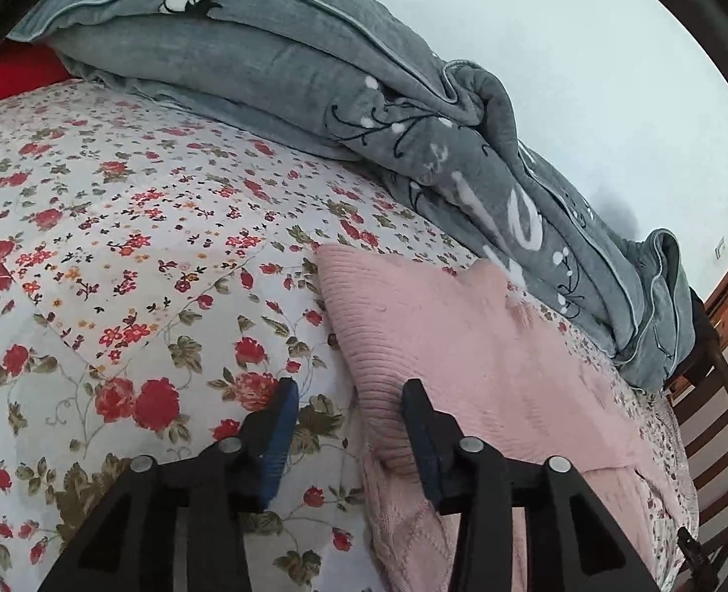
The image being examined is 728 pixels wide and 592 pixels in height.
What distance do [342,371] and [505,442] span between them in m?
0.10

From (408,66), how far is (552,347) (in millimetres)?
382

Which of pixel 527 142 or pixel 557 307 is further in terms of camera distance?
pixel 527 142

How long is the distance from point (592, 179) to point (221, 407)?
95.0 centimetres

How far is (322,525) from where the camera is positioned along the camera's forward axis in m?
0.08

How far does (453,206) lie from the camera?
1.247ft

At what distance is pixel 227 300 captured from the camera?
132 millimetres

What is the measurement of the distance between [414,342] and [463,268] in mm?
212

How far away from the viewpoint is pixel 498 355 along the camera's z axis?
0.718 feet

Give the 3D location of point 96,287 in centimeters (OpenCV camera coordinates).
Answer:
(-11.5, -0.5, 9.5)

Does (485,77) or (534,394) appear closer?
(534,394)

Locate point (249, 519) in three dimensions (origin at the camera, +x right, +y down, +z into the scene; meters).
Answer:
(-0.036, 0.071, 0.073)

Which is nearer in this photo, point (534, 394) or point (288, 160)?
point (534, 394)

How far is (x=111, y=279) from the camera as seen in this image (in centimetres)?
10.2

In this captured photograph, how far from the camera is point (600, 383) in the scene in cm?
33.8

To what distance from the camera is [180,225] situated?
0.485ft

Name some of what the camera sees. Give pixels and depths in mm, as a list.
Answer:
- floral bed (106, 242): 112 mm

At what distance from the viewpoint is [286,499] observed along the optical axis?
0.09 meters
